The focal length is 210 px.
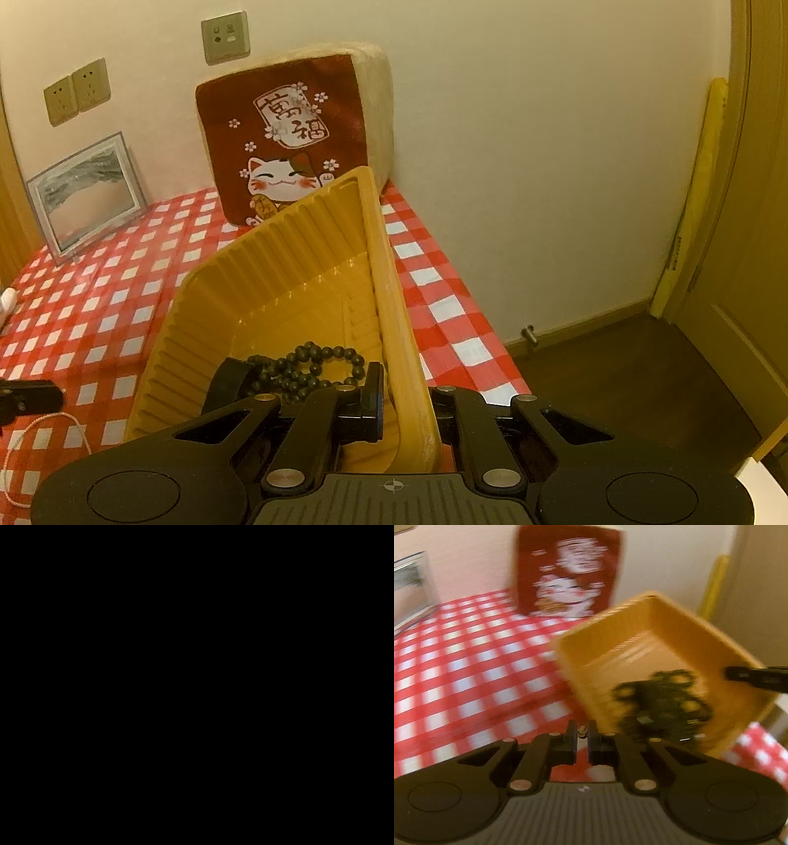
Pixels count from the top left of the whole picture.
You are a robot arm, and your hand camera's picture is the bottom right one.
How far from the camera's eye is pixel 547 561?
0.379 m

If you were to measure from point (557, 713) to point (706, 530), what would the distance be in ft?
4.286

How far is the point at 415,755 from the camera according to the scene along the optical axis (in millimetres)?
187

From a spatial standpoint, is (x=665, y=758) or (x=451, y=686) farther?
(x=451, y=686)

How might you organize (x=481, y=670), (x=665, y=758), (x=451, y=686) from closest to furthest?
(x=665, y=758) → (x=451, y=686) → (x=481, y=670)

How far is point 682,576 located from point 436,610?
1.182 meters

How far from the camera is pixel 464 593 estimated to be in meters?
0.493

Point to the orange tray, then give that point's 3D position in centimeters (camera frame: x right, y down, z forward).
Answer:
[617, 640], at (4.6, -7.6, 35.6)

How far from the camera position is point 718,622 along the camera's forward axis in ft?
4.423

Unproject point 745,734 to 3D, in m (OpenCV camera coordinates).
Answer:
(0.263, 0.088, 0.284)

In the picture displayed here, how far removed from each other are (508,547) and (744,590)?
144.4 cm

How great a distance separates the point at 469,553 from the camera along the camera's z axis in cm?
42.5

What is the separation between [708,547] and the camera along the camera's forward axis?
3.164 ft

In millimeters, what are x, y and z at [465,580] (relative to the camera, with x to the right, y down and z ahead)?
(-354, -291, 469)

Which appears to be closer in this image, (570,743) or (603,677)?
(570,743)

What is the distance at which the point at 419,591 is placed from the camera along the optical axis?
35.1 cm

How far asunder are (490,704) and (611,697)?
172 millimetres

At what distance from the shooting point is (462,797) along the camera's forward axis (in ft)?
0.160
